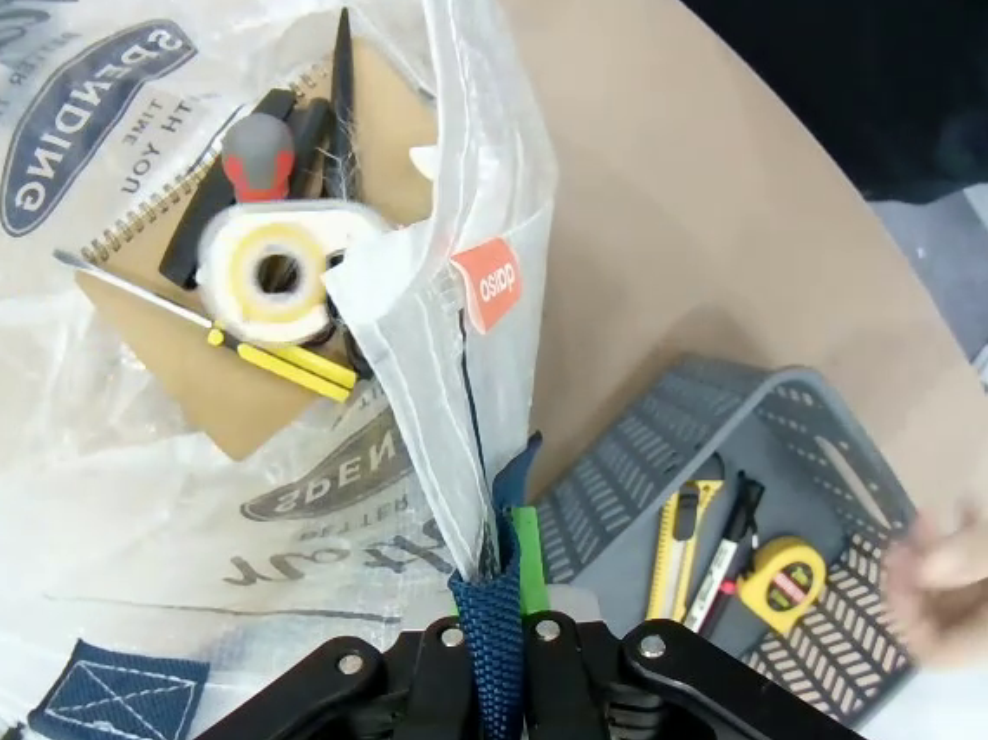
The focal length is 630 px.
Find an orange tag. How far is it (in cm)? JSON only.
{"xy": [489, 267], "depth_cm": 11.0}
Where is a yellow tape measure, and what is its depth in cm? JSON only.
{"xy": [786, 583], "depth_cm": 35.7}
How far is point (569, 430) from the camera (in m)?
0.38
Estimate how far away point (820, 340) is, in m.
0.36
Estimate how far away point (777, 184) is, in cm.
34.1
